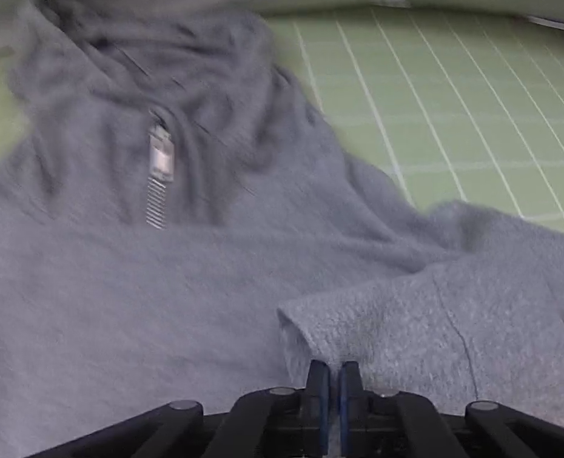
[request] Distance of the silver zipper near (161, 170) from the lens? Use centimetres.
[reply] 25.3 centimetres
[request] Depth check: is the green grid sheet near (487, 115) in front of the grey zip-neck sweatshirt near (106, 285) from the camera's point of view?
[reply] no
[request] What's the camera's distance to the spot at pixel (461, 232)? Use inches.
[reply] 8.8 inches
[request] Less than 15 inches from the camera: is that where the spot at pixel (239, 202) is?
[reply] yes
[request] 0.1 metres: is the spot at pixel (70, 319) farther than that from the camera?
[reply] yes
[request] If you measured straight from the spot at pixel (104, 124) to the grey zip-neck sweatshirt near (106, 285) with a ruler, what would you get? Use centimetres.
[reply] 10.4 centimetres
